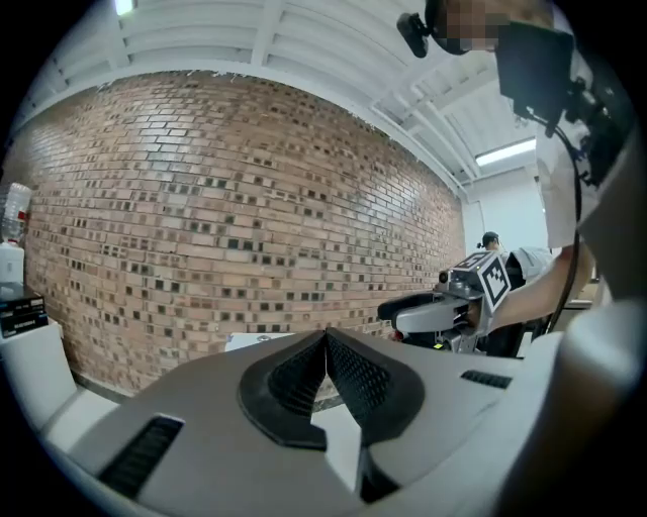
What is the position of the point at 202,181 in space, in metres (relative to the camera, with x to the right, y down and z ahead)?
(-0.641, -0.384, 0.628)

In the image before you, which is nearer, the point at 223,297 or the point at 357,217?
the point at 223,297

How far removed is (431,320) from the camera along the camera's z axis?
0.151m

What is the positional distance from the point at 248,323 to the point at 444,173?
3035 millimetres

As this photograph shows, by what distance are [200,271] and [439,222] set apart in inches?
92.28

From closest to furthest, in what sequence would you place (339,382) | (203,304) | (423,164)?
(339,382) → (203,304) → (423,164)

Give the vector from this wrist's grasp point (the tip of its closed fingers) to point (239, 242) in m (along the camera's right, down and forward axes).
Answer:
(-0.441, -0.112, 0.599)

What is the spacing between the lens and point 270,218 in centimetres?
78.4

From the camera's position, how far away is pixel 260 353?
0.212ft

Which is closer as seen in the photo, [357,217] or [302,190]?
[302,190]

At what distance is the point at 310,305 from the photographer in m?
0.861

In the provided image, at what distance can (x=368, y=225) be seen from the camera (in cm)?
108.6

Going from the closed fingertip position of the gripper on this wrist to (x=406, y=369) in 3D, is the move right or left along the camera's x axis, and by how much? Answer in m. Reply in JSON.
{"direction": "right", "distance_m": 0.024}

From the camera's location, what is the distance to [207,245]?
25.19 inches

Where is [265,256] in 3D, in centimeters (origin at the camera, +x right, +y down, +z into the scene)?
(-31.1, 1.3, 76.5)

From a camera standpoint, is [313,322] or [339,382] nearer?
[339,382]

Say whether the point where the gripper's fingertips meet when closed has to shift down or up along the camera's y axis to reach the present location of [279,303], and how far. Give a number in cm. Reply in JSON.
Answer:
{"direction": "down", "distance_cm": 21.2}

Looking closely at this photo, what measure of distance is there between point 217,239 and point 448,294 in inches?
34.13

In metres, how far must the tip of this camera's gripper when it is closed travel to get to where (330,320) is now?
0.878

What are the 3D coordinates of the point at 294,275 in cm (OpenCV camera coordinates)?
(-16.8, 11.5, 82.9)

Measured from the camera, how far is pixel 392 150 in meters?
1.326

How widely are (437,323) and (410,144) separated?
83.87 inches

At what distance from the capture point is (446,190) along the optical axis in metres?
1.910

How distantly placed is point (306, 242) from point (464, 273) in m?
0.765

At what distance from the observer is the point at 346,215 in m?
1.004

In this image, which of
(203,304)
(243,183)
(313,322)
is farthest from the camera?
(313,322)

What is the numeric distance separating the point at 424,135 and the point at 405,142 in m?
0.500
